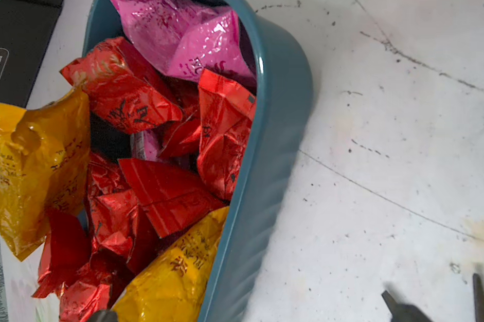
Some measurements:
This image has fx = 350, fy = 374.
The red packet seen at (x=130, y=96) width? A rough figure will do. 6 cm
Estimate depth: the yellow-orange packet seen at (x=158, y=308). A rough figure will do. 18 cm
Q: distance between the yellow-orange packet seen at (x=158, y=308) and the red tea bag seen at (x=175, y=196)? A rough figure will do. 5 cm
